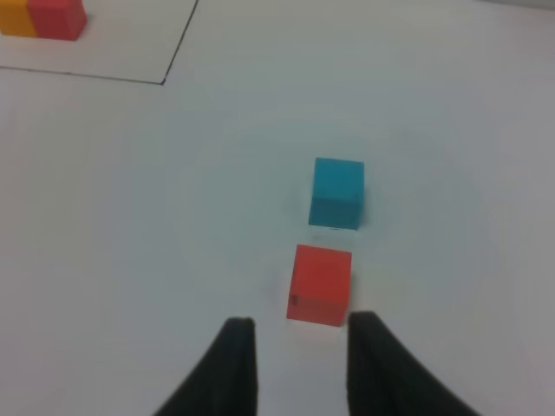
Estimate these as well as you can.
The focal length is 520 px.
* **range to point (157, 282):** 388 millimetres
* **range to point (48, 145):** 476 millimetres
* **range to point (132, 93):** 525 millimetres
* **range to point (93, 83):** 533 millimetres
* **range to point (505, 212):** 437 millimetres
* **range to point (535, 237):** 421 millimetres
